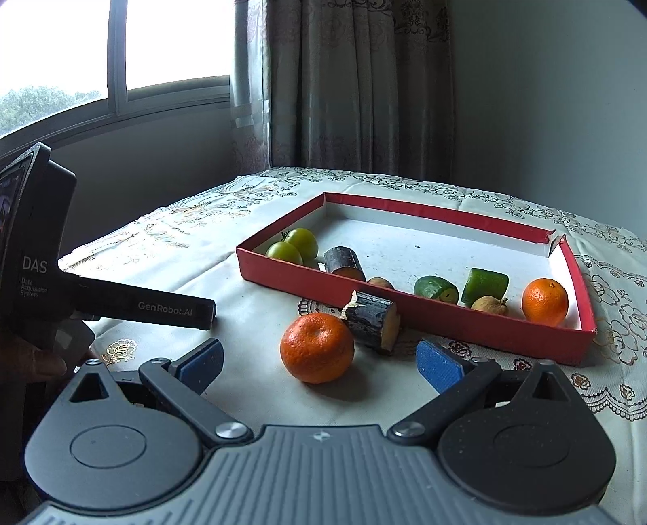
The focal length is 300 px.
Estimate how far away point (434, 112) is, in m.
1.120
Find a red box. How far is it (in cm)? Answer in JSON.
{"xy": [378, 225], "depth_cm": 38.7}
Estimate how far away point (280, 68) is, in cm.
68.0
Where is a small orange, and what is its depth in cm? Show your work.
Position in the image: (318, 345)
Endpoints: (280, 355), (353, 340)
Apparent size = sqrt((353 - 280)**2 + (355 - 340)**2) = 75 px
Physical size ~ 4.4 cm
Distance from the camera = focal length * physical size / apparent size = 300 * 4.4 / 75 = 17.6 cm
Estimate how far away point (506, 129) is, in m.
0.942
